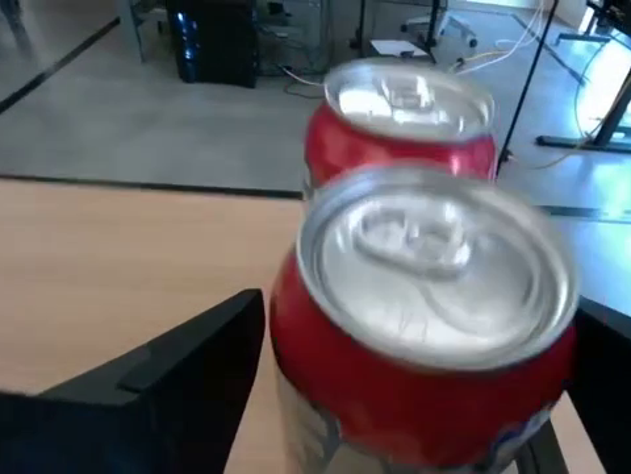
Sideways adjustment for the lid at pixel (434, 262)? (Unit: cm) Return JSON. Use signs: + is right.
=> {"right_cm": 0.2}
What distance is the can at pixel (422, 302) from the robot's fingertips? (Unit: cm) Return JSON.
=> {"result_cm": 3.2}
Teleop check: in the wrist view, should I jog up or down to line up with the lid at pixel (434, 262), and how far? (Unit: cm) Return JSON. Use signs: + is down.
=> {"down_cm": -2.2}
